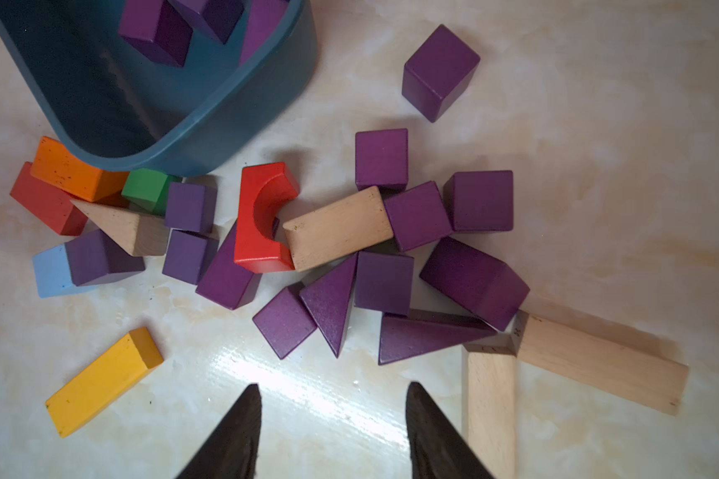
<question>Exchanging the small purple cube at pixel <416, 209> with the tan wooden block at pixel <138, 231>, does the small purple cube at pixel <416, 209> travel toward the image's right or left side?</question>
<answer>Left.</answer>
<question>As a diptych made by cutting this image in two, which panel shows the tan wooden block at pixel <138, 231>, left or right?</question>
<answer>Left.</answer>
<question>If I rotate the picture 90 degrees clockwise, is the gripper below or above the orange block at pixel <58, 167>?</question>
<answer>Below.</answer>
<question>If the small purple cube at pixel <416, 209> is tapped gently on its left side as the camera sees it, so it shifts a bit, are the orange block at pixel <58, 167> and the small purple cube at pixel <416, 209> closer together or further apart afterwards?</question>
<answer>Further apart.</answer>
